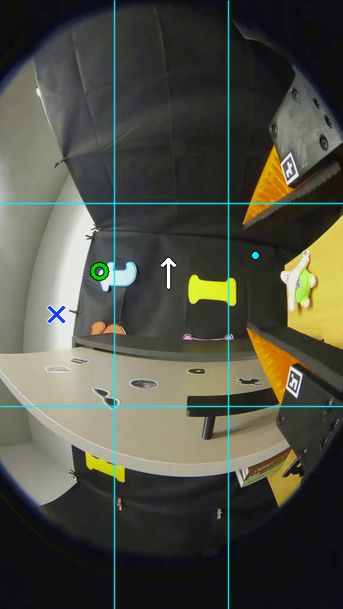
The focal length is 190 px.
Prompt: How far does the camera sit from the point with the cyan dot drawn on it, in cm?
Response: Roughly 103.1 cm.

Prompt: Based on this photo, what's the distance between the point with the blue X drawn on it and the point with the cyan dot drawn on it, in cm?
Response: Roughly 154.1 cm.

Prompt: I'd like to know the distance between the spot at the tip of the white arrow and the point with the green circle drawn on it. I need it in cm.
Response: Roughly 49.5 cm.

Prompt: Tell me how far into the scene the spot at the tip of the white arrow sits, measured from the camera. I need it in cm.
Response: Roughly 104.9 cm.

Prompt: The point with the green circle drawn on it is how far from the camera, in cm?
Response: Roughly 105.6 cm.

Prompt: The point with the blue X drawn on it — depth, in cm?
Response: Roughly 105.0 cm.

